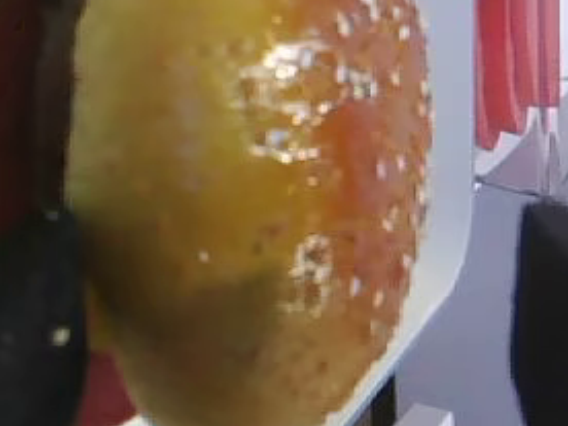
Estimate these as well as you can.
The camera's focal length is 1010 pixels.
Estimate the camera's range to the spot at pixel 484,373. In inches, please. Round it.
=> 84 inches
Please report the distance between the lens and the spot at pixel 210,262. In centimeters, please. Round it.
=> 11 centimeters
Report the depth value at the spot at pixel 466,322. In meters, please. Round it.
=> 2.12 meters
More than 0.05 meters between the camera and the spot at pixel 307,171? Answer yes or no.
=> yes
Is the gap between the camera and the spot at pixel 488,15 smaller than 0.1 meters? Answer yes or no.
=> no
